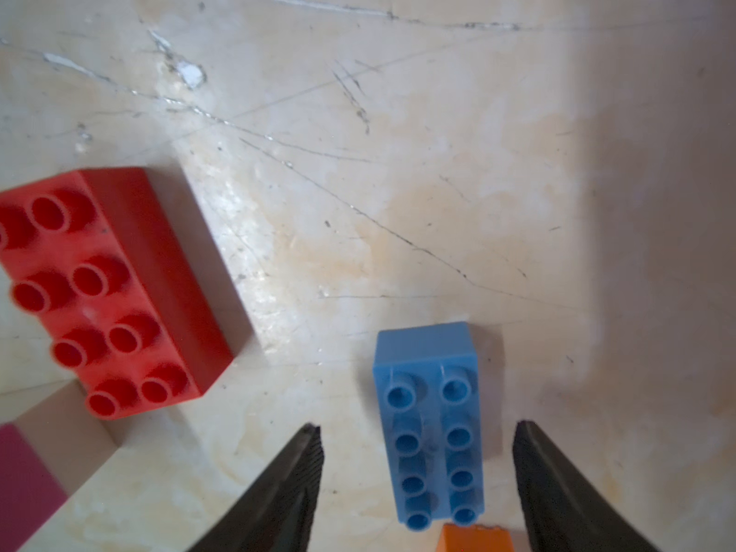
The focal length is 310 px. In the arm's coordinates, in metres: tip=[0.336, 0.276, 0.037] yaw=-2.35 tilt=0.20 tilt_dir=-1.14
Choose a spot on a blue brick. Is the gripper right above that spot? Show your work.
Blue brick: at (426, 422)
Where the gripper would land: (415, 442)
Error right in the picture ≈ 0.003 m
Error up in the picture ≈ 0.004 m
Picture right, in the arm's axes = (cos(yaw), sin(yaw)) = (cos(-2.35), sin(-2.35)) = (-0.703, -0.711)
Picture up, in the arm's axes = (-sin(yaw), cos(yaw)) = (0.711, -0.703)
Move = error right × picture right + error up × picture up = 0.003 × (-0.703, -0.711) + 0.004 × (0.711, -0.703) = (0.001, -0.005) m
New position = tip + move = (0.336, 0.276) + (0.001, -0.005) = (0.337, 0.271) m
Length of the move = √(0.001² + (-0.005)²) = 0.005 m
Lined up (within 0.02 m)? 0.005 < 0.02, so yes
